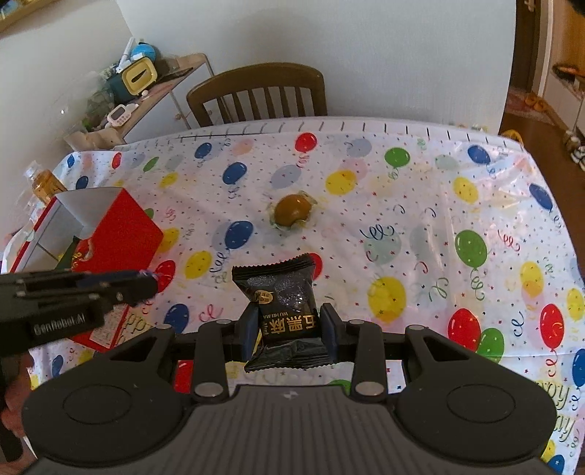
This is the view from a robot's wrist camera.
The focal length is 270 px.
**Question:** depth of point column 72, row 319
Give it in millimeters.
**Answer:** 106 mm

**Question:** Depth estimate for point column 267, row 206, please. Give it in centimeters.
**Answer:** 37.4 cm

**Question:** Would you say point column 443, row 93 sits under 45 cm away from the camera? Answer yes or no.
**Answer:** No

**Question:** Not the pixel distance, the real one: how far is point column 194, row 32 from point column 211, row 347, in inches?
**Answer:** 50.1 in

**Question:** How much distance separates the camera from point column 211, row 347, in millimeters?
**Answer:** 75 mm

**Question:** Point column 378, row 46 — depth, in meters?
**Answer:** 0.783 m

